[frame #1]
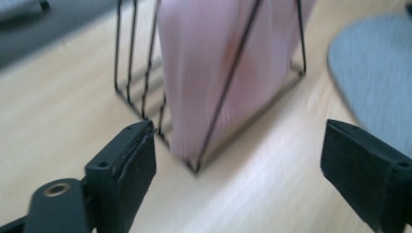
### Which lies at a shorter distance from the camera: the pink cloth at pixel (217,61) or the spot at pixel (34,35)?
pink cloth at pixel (217,61)

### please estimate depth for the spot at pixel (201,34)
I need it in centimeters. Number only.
13.2

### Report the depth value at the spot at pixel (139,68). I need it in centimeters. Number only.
32.7

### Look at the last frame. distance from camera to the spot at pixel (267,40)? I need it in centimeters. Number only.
17.1

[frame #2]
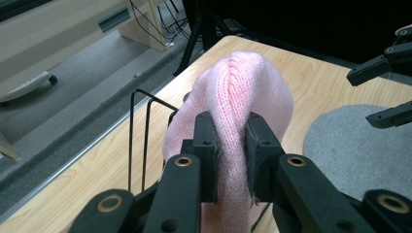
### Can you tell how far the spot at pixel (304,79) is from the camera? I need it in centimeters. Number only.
44.9

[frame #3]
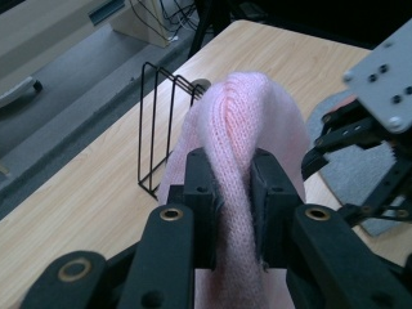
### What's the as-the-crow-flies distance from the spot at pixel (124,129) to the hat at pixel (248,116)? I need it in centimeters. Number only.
47.8

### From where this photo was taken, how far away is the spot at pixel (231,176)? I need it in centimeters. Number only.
9.1

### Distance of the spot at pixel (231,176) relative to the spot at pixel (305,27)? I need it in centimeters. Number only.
166.6

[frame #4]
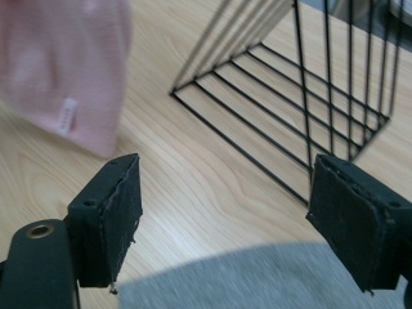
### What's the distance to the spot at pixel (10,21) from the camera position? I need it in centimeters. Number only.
20.6

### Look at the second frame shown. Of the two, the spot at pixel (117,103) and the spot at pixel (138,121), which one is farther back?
spot at pixel (117,103)

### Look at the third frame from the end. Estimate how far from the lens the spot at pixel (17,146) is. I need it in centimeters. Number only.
120.4

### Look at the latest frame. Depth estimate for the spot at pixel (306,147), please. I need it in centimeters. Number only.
28.5

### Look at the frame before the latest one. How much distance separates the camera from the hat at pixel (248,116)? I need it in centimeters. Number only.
9.9

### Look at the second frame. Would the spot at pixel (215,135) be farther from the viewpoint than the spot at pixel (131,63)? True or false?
False.

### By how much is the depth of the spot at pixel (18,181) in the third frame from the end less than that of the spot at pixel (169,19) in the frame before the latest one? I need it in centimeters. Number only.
85.3

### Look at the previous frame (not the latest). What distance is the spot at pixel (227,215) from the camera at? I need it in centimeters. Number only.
8.8

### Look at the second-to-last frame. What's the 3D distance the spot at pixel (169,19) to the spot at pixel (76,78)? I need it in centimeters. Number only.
74.2

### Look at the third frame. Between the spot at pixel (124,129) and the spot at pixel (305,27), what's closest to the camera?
spot at pixel (124,129)

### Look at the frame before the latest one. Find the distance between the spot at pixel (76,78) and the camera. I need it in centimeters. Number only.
172.2

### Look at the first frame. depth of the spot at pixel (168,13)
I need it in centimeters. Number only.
13.6

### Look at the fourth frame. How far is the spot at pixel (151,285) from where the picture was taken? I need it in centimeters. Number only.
19.4

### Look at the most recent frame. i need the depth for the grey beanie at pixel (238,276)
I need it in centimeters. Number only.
20.5

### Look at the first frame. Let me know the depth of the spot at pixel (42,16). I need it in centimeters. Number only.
147.9

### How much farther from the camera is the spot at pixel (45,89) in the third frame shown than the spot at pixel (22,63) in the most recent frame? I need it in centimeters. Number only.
148.8

